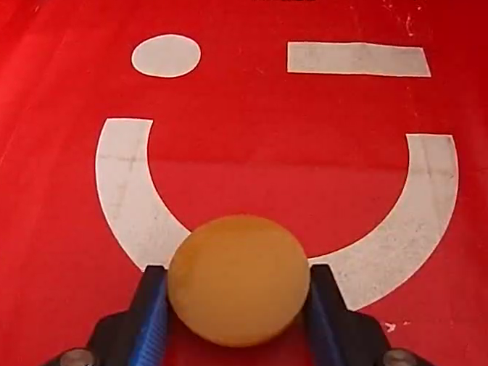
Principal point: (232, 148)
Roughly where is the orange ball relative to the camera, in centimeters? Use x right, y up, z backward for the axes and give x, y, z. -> (0.1, -3.0, -11.1)
